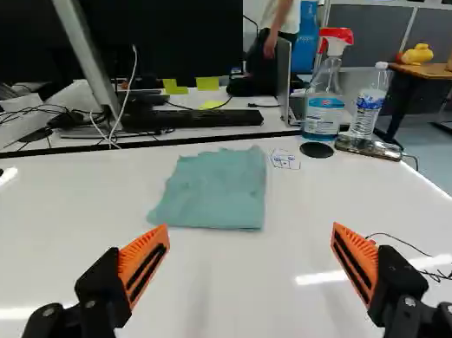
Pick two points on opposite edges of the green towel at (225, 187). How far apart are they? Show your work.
Physical size ≈ 21.0 cm
Opposite edges: (165, 184), (265, 189)
Apparent size = √((265 - 165)² + (189 - 184)²) = 100 px
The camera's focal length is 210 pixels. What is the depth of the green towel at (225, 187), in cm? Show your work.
Depth = focal length · physical size / apparent size = 210 · 21.0 / 100 = 44.1 cm
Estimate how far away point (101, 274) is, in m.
0.113
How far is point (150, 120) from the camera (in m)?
0.647
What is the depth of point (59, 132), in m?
0.602
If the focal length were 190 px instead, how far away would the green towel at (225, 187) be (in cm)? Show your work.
Depth = focal length · physical size / apparent size = 190 · 21.0 / 100 = 39.9 cm
